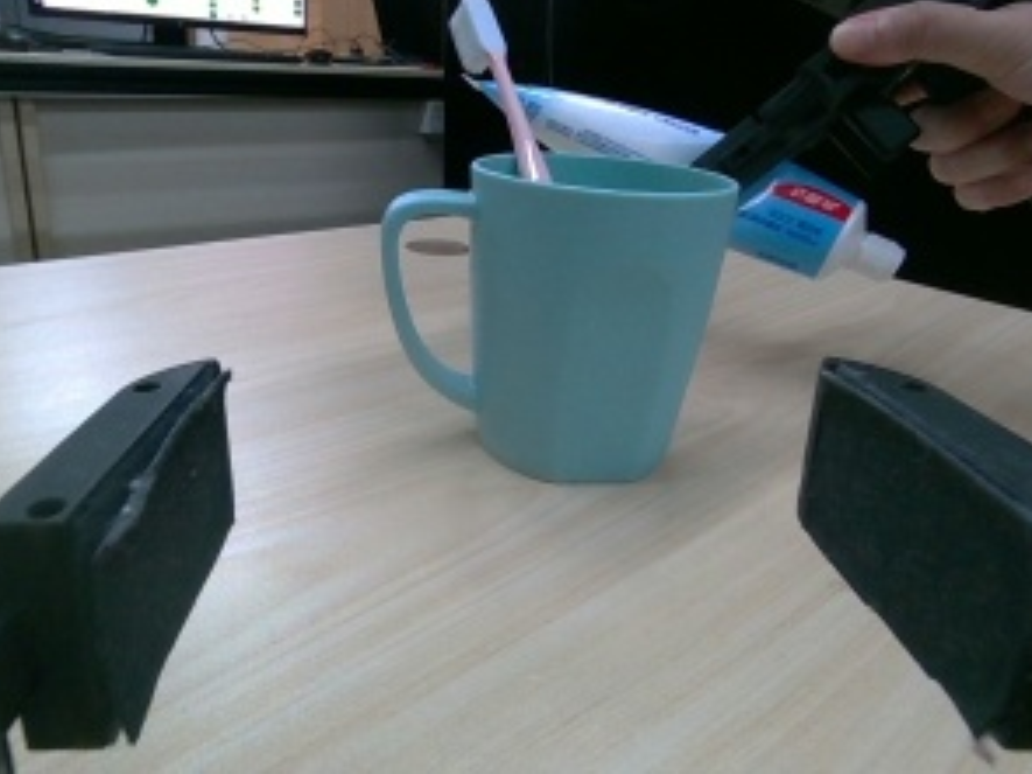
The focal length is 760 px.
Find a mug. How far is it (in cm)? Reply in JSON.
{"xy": [575, 316], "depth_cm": 23.2}
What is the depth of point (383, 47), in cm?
223.0
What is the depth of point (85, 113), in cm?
134.2
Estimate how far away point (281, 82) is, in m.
1.222
